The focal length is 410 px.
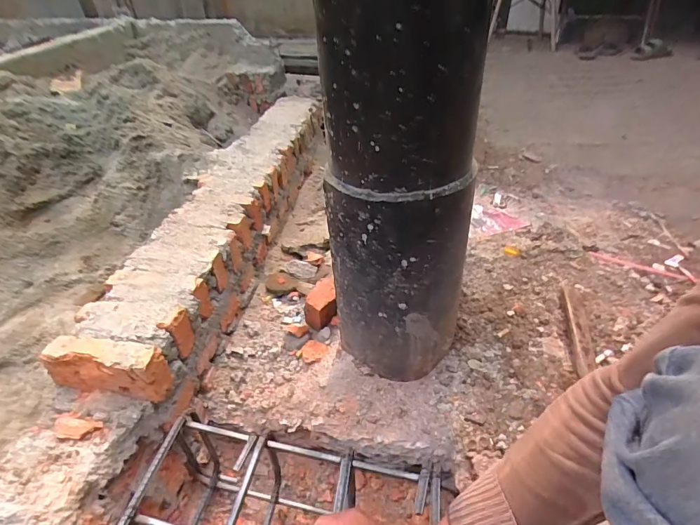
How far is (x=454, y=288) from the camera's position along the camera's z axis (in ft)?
1.958

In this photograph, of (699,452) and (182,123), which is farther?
(182,123)

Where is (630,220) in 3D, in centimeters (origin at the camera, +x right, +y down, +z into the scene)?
(71.7, -10.7, 105.0)

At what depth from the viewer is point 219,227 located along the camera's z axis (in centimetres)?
77.8

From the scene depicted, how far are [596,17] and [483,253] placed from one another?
2.036 m

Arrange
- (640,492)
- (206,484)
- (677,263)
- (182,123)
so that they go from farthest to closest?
(182,123) > (677,263) > (206,484) > (640,492)

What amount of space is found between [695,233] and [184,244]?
3.786 feet

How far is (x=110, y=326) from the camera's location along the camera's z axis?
0.583 meters

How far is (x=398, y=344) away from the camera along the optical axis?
0.620m

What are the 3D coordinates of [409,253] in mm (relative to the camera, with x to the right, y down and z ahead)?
(76, -11, 519)

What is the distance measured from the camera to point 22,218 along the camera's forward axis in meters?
1.084

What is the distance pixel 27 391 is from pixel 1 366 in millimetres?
77

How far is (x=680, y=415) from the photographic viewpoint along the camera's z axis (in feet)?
0.621

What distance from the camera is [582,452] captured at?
13.66 inches

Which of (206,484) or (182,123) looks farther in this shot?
(182,123)

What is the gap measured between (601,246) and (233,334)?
2.728ft

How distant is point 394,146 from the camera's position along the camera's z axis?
0.439 m

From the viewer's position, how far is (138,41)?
67.30 inches

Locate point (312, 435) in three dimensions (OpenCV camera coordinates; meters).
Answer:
(-0.061, 0.280, 0.664)

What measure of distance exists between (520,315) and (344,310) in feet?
1.151

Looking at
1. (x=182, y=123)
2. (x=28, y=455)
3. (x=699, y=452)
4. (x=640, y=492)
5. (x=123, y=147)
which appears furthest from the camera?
(x=182, y=123)

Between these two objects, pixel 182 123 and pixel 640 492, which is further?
pixel 182 123

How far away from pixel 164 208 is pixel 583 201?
1124 mm
